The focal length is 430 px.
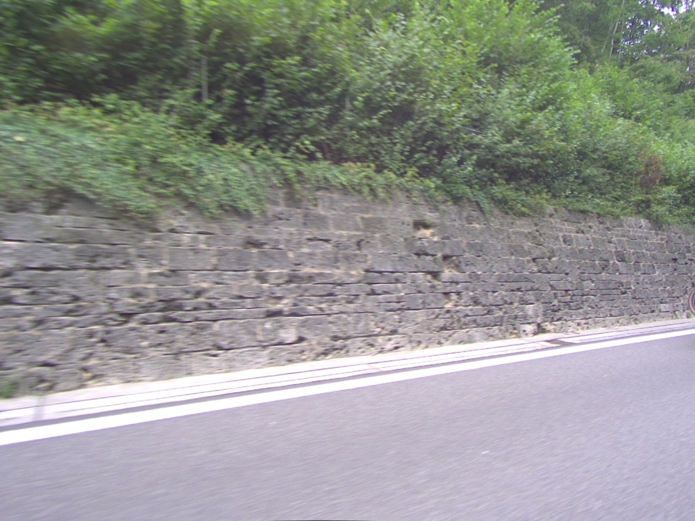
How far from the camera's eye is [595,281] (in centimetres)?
1095

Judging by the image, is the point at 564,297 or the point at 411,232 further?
the point at 564,297

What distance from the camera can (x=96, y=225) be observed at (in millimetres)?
5008

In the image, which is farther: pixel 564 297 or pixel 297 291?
pixel 564 297

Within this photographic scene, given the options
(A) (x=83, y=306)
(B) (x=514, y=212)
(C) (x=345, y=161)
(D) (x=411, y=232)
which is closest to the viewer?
(A) (x=83, y=306)

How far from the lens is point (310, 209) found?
6.76 meters

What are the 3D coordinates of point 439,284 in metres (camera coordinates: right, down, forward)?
(1.68, 0.42, 7.95)

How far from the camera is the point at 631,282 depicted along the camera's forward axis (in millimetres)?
11908

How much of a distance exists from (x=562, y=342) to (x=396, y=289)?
336 cm

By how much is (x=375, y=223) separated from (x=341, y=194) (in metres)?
0.78

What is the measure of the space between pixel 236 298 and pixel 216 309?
11.4 inches

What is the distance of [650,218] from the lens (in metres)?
13.7

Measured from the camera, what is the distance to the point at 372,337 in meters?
6.81

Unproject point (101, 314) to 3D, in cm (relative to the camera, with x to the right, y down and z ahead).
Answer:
(-286, 60, 481)

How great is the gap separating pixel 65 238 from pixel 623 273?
501 inches

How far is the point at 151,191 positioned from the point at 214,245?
41.4 inches

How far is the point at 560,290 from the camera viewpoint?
10026 millimetres

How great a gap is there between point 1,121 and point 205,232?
2.55 metres

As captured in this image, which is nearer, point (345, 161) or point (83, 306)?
point (83, 306)

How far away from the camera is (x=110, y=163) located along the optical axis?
17.0 ft

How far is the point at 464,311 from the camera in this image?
822 cm

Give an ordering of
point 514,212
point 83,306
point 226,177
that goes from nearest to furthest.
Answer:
1. point 83,306
2. point 226,177
3. point 514,212

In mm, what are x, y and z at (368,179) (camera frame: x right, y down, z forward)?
(357, -1348, 7506)
